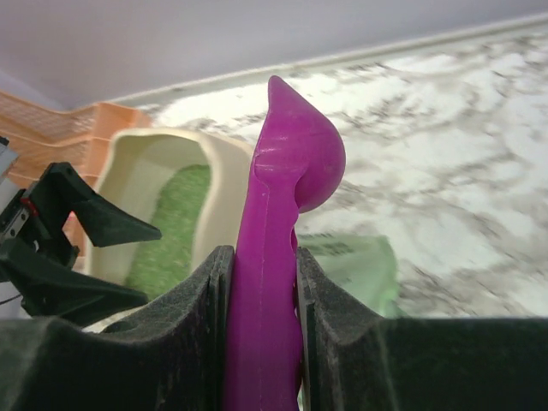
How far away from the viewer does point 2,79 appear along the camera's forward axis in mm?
848

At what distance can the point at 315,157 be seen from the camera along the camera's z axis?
0.559ft

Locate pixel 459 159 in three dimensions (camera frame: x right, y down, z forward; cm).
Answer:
(26.0, -6.4, 51.6)

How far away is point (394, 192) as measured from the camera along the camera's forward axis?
1.777 ft

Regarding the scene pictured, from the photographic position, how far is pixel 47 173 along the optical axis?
1.143 feet

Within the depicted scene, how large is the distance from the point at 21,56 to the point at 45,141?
0.600 feet

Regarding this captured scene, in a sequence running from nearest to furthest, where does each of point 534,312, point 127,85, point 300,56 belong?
point 534,312 → point 300,56 → point 127,85

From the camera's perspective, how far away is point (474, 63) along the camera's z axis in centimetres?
54.9

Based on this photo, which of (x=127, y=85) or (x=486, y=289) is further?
(x=127, y=85)

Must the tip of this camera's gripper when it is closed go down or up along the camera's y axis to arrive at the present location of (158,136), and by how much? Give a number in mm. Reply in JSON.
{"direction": "up", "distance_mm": 131}

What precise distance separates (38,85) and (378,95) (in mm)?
802

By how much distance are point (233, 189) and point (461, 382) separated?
0.494m

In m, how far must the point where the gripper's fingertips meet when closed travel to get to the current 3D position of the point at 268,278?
0.026

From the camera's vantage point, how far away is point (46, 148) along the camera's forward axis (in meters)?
0.811

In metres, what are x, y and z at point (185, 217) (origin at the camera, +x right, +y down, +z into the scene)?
(-0.161, 0.021, 0.678)

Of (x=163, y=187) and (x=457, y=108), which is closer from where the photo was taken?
(x=457, y=108)

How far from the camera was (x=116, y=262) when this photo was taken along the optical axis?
67.3 cm

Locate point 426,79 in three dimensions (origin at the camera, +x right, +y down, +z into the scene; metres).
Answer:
(0.238, -0.197, 0.573)

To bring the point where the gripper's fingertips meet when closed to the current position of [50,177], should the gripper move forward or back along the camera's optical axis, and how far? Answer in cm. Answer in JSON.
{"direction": "forward", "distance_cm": 20.3}

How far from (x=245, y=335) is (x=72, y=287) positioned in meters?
0.249

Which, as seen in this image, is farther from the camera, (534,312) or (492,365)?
(534,312)

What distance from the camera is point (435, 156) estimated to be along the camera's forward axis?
0.532 m

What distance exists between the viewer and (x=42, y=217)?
13.16 inches

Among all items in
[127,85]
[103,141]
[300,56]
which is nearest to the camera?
[300,56]

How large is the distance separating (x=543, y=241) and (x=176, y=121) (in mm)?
669

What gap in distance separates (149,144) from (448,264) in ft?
1.642

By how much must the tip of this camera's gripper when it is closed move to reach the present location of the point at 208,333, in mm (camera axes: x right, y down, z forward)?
(-12, 10, -62)
